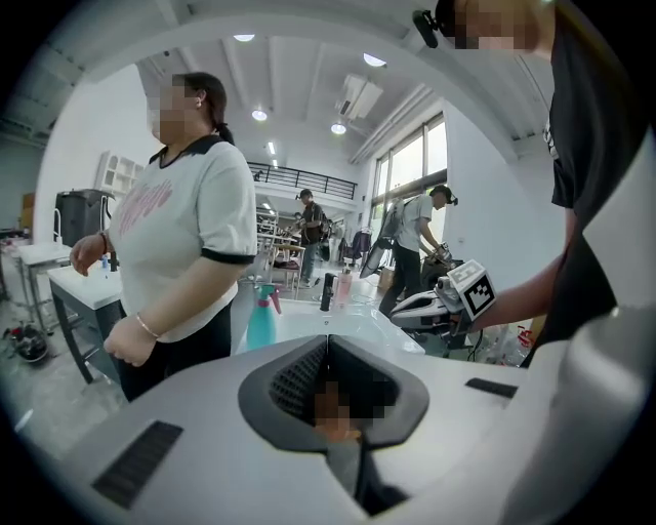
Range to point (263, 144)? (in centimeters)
About 554 centimeters from the camera.
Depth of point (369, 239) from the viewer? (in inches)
Roughly 225 inches.
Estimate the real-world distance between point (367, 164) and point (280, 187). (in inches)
Looks like 158 inches.
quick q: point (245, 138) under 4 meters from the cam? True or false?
false
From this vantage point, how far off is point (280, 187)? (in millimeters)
The depth is 6160 millimeters.
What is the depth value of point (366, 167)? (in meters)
Roughly 6.32 meters from the viewpoint.
